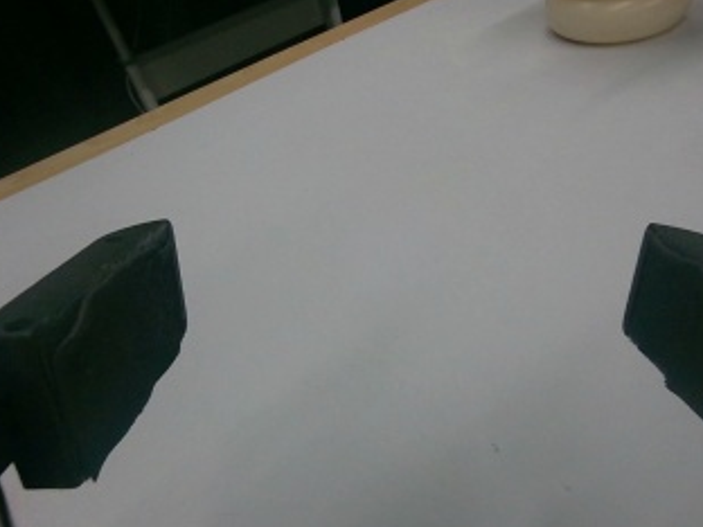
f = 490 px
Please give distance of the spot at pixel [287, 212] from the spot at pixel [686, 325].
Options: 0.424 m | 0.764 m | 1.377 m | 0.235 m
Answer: 0.235 m
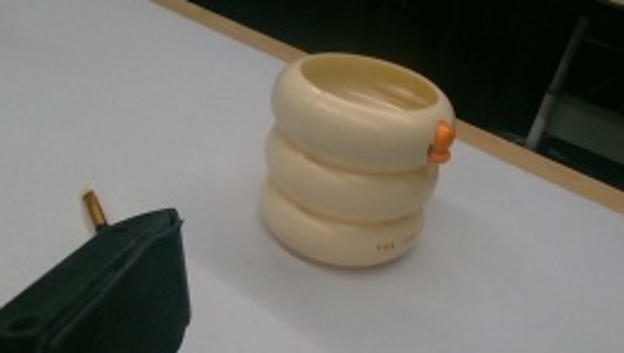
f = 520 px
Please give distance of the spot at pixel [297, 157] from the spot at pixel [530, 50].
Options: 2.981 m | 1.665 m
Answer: 1.665 m
